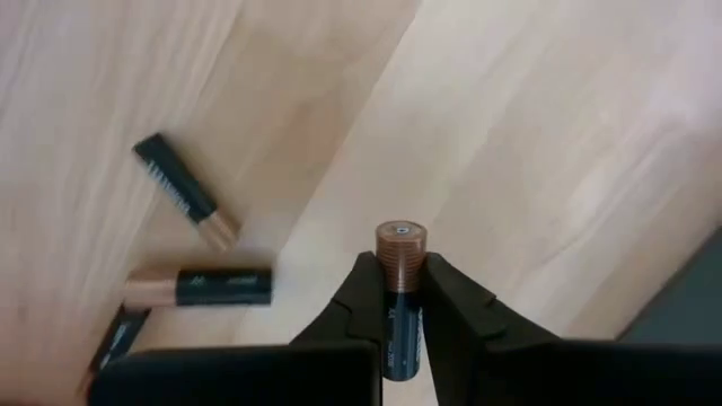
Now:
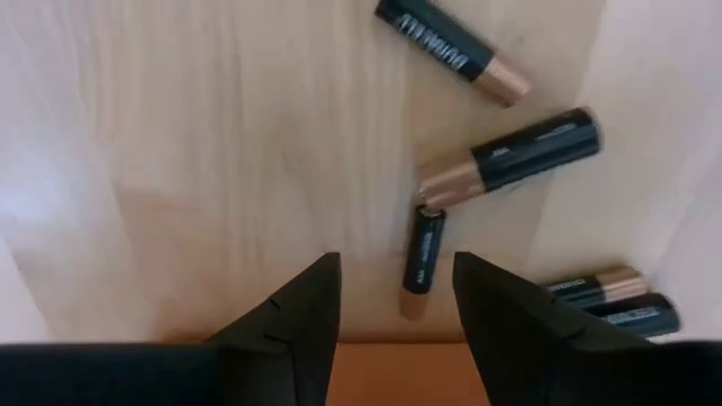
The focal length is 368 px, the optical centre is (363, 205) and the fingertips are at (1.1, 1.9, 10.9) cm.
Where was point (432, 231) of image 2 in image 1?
[127, 324]
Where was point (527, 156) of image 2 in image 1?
[217, 289]
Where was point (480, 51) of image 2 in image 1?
[206, 202]
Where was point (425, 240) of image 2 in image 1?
[120, 330]
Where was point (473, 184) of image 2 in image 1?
[169, 297]
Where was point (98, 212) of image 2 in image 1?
out of view
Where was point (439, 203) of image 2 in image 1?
[138, 303]
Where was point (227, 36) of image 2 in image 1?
out of view
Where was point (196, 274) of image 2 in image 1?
out of view
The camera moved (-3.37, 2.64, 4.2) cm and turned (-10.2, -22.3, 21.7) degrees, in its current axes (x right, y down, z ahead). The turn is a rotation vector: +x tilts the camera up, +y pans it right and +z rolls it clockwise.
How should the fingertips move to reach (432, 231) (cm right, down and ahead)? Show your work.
Match in image 1: (127, 324)
Lens distortion: small
Corrected for the turn = (127, 324) rotated by (10.2, 22.3, -21.7) degrees = (336, 286)
Shift in x = 336 - 432 = -96 px
Pixels from centre = 336 - 363 = -27 px
Depth = (focal length * move right - pixels from centre * move ahead) / shift = (368 * (-3.37) - (-27) * 4.2) / (-96) = (-1240.16 - (-113.4)) / (-96) = -1126.76 / (-96) = 11.7 cm
Right of the camera = (x - centre x) * depth / focal length = (432 - 363) * 11.7 / 368 = 2.2 cm
Down from the camera = (y - centre y) * depth / focal length = (231 - 205) * 11.7 / 368 = 0.8 cm
From the fingertips = (right, down, depth) - fingertips = (2.2, 0.8, 11.7) - (1.1, 1.9, 10.9) = (1.1, -1.1, 0.8) cm
Would the fingertips close on that exact spot? maybe
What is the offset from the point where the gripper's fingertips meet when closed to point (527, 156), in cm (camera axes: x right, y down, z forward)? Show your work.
Match in image 1: (217, 289)
Lens distortion: small
Corrected for the turn = (217, 289) rotated by (10.2, 22.3, -21.7) degrees = (392, 238)
Shift in x = 392 - 527 = -135 px
Pixels from centre = 392 - 363 = 29 px
Depth = (focal length * move right - pixels from centre * move ahead) / shift = (368 * (-3.37) - 29 * 4.2) / (-135) = (-1240.16 - 121.8) / (-135) = -1361.96 / (-135) = 10.1 cm
Right of the camera = (x - centre x) * depth / focal length = (527 - 363) * 10.1 / 368 = 4.5 cm
Down from the camera = (y - centre y) * depth / focal length = (156 - 205) * 10.1 / 368 = -1.3 cm
From the fingertips = (right, down, depth) - fingertips = (4.5, -1.3, 10.1) - (1.1, 1.9, 10.9) = (3.4, -3.2, -0.8) cm
Would the fingertips close on that exact spot? no
